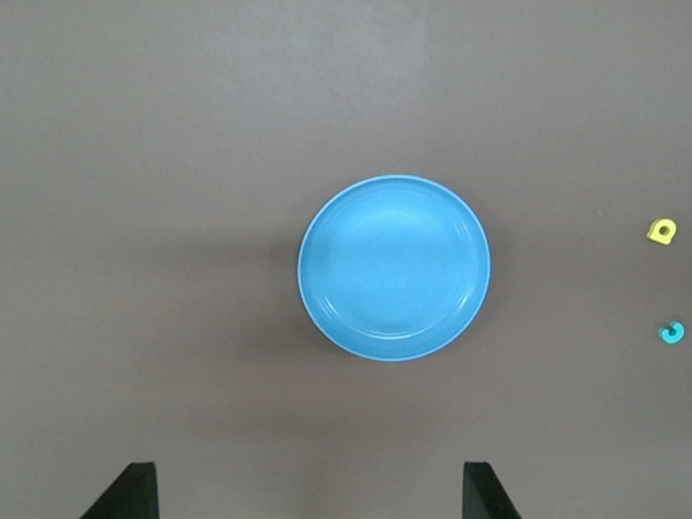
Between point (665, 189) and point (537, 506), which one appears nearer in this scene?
point (665, 189)

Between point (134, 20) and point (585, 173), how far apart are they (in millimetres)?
470

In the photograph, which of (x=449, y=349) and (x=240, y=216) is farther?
(x=449, y=349)

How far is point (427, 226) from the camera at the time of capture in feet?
1.777

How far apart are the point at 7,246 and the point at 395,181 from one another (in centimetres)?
40.9

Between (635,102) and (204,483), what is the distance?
63.5cm

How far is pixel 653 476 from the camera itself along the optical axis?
2.065ft

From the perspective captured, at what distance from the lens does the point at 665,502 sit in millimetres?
638

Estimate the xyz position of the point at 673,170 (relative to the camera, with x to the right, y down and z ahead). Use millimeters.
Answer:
(342, -93, 542)

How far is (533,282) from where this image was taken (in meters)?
0.566

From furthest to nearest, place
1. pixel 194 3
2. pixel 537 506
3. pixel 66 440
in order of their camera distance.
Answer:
pixel 537 506
pixel 66 440
pixel 194 3

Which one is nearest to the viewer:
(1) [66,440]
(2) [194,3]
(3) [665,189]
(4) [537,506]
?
(2) [194,3]

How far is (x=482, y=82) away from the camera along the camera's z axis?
0.516 meters

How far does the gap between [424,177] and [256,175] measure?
17.2 centimetres

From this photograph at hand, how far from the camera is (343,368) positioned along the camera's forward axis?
0.582 meters

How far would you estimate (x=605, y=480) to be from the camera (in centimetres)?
62.8

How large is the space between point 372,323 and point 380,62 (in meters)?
0.267

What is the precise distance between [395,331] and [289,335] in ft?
0.382

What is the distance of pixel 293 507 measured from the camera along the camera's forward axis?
623 millimetres

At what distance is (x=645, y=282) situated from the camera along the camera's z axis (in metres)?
0.570

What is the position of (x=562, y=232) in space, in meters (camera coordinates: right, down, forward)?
(0.231, -0.029, 0.554)

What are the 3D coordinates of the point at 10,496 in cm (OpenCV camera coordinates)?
(-40.4, 28.6, 60.7)

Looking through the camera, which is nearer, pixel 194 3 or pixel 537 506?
pixel 194 3
